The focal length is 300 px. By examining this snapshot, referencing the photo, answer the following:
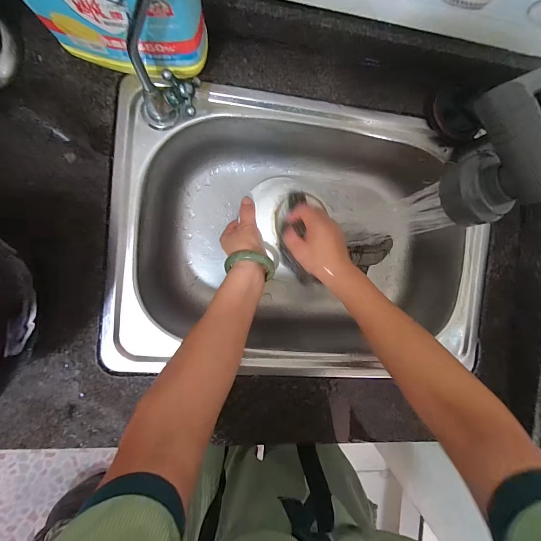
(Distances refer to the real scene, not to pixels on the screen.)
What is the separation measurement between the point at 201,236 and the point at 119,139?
0.656 ft

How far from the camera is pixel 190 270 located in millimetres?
522

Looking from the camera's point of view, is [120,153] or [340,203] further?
[340,203]

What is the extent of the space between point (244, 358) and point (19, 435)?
269 millimetres

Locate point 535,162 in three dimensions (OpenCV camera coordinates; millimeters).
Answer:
(159, -65, 168)

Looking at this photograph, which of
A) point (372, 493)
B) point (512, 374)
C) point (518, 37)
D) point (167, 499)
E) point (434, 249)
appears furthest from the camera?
point (372, 493)

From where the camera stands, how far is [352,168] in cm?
50.1

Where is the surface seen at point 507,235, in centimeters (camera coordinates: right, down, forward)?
(35.0, -5.2, 42.5)

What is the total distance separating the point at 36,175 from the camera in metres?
0.343

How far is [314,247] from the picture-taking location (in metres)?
0.396

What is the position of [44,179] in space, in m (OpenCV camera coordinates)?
(-0.252, -0.103, 0.344)

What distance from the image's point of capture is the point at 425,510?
645 mm

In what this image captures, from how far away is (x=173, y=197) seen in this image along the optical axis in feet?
1.592

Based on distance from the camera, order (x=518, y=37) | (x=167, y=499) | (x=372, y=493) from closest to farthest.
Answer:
(x=167, y=499) → (x=518, y=37) → (x=372, y=493)

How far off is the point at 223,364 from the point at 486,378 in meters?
0.393

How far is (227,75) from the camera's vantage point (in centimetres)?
35.9

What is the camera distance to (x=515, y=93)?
161mm

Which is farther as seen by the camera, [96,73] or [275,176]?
[275,176]

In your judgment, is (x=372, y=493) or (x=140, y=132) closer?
(x=140, y=132)

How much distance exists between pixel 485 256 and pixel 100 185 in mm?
522

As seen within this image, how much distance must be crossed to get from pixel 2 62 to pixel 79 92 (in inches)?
2.93

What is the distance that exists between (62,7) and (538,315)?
619 mm

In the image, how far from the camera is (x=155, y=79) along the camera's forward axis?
0.314 meters
